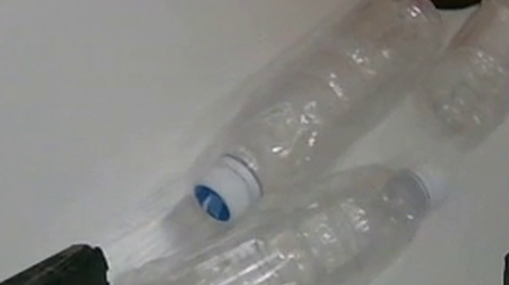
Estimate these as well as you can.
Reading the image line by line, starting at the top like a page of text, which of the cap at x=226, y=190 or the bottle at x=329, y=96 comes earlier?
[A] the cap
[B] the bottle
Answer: B
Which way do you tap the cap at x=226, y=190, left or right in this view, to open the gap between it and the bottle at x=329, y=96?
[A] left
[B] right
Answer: A
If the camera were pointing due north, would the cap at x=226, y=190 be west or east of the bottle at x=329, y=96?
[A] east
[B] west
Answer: B
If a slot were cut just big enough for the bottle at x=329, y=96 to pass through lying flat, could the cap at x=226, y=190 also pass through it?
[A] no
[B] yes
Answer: B
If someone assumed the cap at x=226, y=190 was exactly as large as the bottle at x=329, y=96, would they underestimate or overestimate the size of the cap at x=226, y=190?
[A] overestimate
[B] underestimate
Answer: A
